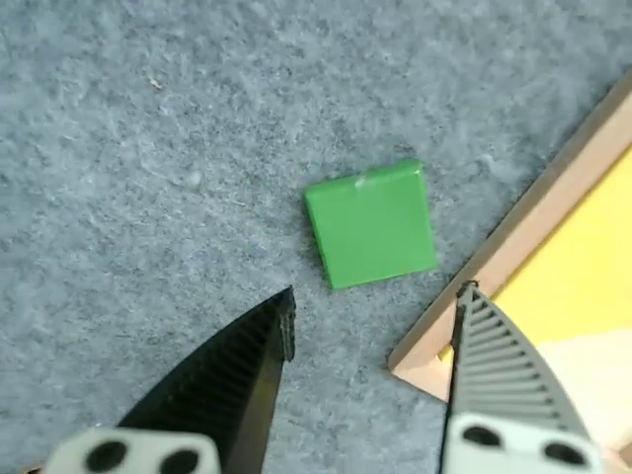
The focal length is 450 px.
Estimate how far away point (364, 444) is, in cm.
19.4
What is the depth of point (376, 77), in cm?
12.9
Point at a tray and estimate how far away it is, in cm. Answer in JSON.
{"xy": [513, 247], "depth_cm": 14.3}
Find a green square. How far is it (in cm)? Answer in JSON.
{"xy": [373, 226], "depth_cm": 14.0}
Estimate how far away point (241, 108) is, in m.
0.134
